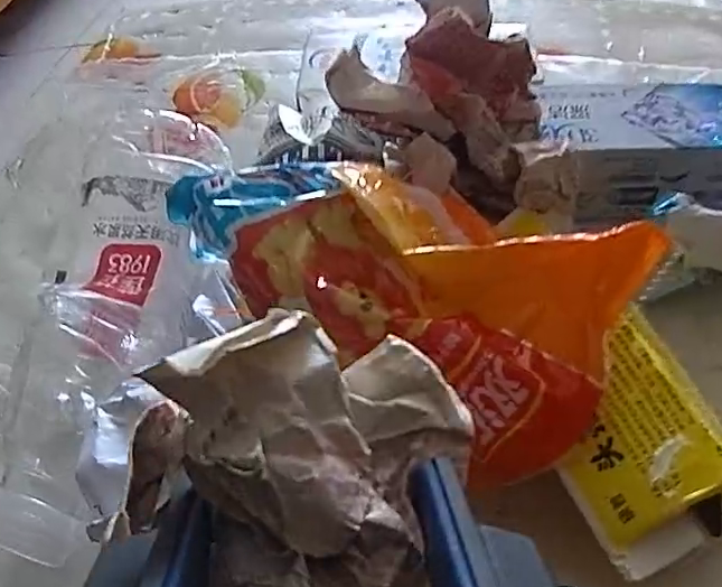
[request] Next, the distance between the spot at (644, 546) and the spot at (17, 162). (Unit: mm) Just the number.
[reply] 351
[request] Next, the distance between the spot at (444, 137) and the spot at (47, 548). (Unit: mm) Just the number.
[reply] 193
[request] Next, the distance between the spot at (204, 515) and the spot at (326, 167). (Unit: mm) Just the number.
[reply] 115
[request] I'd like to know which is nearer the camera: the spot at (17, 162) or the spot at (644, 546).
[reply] spot at (644, 546)
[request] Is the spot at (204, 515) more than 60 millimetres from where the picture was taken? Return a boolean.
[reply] True
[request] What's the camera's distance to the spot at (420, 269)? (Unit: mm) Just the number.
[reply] 172
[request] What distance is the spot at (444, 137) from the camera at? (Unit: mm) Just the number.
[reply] 218
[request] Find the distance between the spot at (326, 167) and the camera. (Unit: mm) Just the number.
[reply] 193
